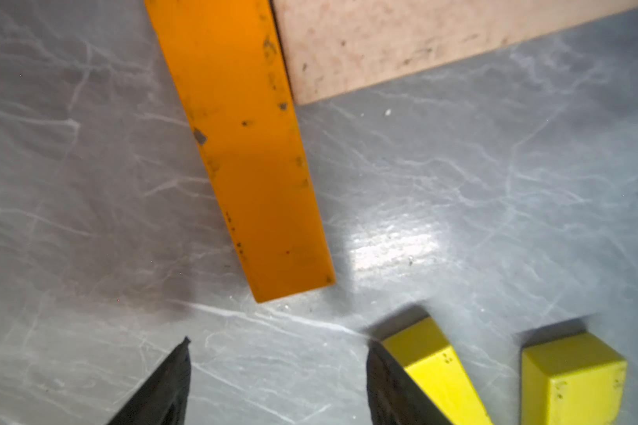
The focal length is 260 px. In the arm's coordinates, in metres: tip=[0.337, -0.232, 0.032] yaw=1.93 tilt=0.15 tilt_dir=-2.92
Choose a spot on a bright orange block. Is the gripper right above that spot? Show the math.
Bright orange block: at (212, 20)
Spot straight below the gripper: (280, 325)
Offset right in the picture ≈ -0.016 m
Offset up in the picture ≈ 0.099 m
Picture right, in the arm's axes = (cos(yaw), sin(yaw)) = (cos(1.93), sin(1.93)) = (-0.352, 0.936)
Picture up, in the arm's axes = (-sin(yaw), cos(yaw)) = (-0.936, -0.352)
Move = offset right · picture right + offset up · picture up = -0.016 · (-0.352, 0.936) + 0.099 · (-0.936, -0.352) = (-0.087, -0.050) m
New position = tip + move = (0.337, -0.232) + (-0.087, -0.050) = (0.250, -0.282) m
Length of the move = √((-0.087)² + (-0.050)²) = 0.100 m
Lined up (within 0.02 m)? 0.100 ≥ 0.02, so no
